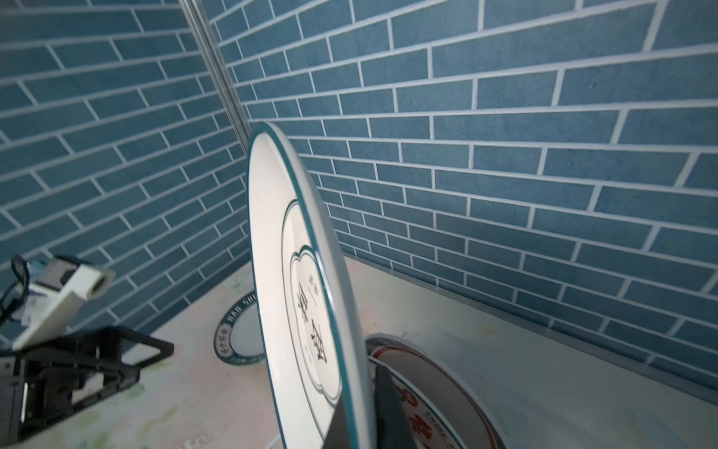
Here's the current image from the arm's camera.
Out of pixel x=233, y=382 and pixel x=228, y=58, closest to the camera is pixel x=233, y=382.
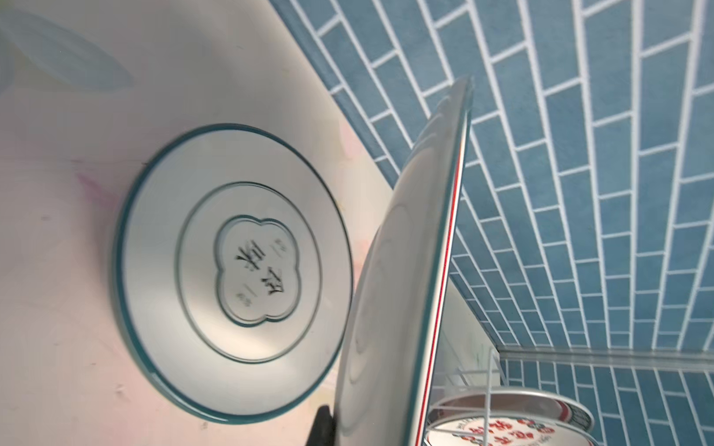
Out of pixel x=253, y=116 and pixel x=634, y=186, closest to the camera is pixel x=253, y=116.
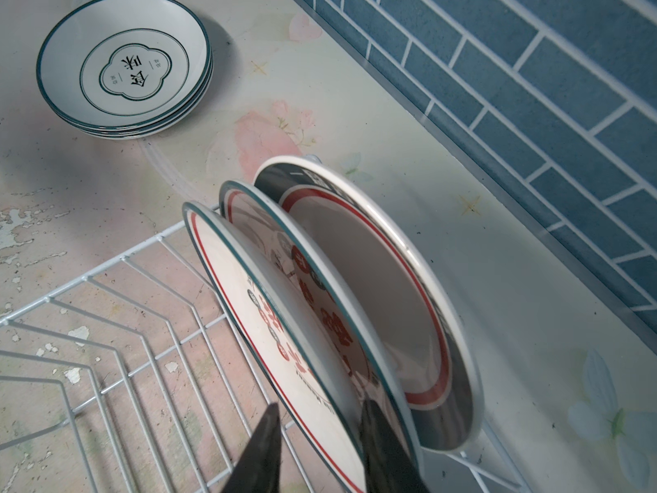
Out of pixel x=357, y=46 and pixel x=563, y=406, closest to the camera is pixel x=563, y=406.
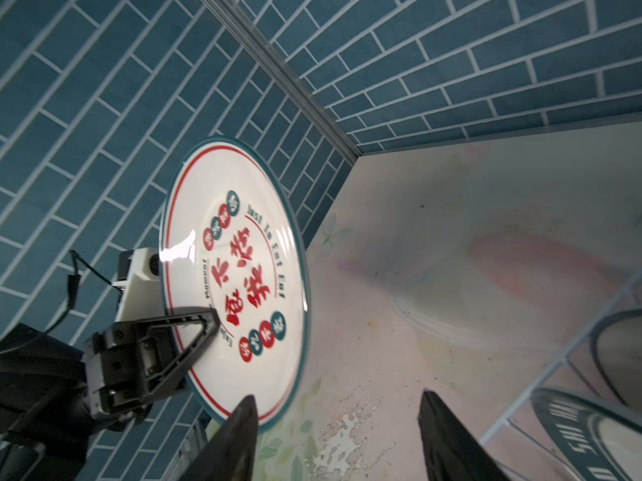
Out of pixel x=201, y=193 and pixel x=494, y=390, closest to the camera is pixel x=201, y=193.
